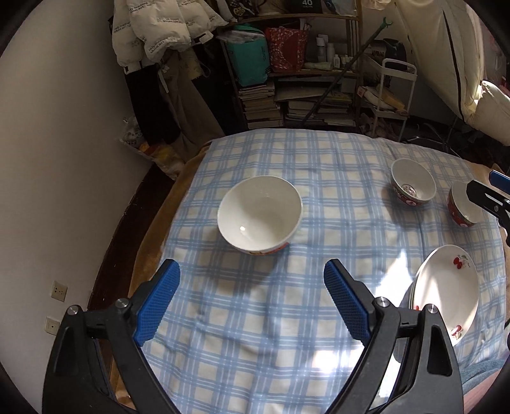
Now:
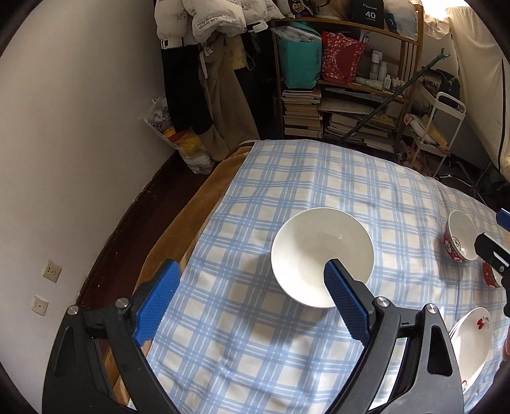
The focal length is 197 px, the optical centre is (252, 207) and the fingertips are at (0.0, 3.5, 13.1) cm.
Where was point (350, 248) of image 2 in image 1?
[286, 205]
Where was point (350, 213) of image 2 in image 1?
[292, 180]
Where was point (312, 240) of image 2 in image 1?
[255, 205]
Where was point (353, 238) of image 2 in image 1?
[287, 196]
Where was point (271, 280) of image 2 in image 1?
[227, 243]
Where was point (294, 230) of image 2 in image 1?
[238, 200]
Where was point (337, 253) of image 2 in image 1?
[278, 212]
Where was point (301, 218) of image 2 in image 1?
[240, 189]
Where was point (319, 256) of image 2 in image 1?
[265, 218]
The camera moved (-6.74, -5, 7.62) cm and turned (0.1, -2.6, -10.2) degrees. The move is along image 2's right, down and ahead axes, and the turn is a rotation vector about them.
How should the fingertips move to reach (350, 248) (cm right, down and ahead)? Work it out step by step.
Match in image 1: (286, 205)
Lens distortion: too large to triangulate
Estimated depth ≈ 25.1 cm
Right of the camera ≈ 13.9 cm
Down from the camera ≈ 5.8 cm
From the fingertips = (right, down, depth) − fingertips = (13.9, 5.8, 25.1) − (0.0, 3.5, 13.1) = (13.9, 2.3, 12.0) cm
Between the fingers? no
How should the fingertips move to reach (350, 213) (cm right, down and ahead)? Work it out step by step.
Match in image 1: (292, 180)
Lens distortion: too large to triangulate
Estimated depth ≈ 32.4 cm
Right of the camera ≈ 17.7 cm
Down from the camera ≈ 1.0 cm
From the fingertips = (right, down, depth) − fingertips = (17.7, 1.0, 32.4) − (0.0, 3.5, 13.1) = (17.7, -2.5, 19.3) cm
Between the fingers? no
